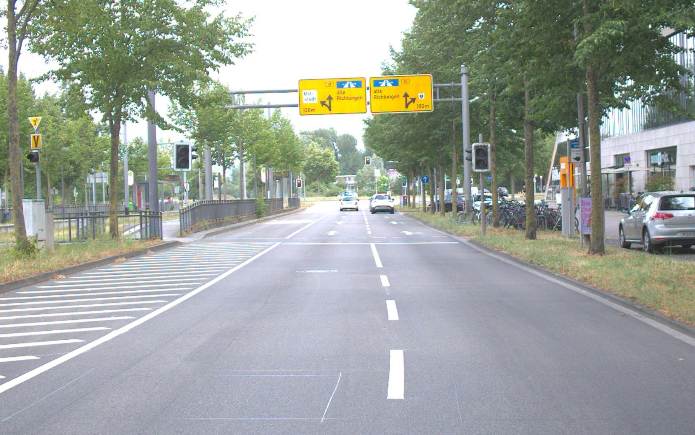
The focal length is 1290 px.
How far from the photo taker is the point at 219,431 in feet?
27.1

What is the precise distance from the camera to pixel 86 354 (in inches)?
483

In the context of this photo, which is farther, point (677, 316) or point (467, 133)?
point (467, 133)

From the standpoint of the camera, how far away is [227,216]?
57.1 meters

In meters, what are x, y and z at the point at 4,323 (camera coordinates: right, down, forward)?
(-4.09, 1.25, 15.45)

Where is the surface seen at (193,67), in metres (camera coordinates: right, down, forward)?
(-4.11, -3.96, 34.46)

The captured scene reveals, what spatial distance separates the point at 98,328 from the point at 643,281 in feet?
28.6

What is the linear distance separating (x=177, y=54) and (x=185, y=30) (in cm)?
92

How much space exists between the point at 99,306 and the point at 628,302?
282 inches

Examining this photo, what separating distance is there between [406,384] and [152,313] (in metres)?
6.92

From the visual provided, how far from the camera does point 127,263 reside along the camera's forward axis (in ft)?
94.2

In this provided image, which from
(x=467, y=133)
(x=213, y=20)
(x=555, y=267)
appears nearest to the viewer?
(x=555, y=267)

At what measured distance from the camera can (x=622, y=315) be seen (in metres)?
16.0

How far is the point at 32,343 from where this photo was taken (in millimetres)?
13272

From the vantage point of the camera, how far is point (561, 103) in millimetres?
34170

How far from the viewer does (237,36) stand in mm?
37314

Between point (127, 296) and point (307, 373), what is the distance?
8.74 metres

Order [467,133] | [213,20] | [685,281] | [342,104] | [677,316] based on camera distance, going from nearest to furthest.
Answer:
[677,316], [685,281], [213,20], [342,104], [467,133]

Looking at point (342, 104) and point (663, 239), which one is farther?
point (342, 104)

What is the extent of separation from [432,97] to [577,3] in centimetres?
3372

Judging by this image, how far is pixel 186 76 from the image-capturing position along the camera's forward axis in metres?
35.2

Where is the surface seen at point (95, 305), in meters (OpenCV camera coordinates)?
(-3.49, 1.21, 17.94)

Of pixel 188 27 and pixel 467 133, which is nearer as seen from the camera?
pixel 188 27
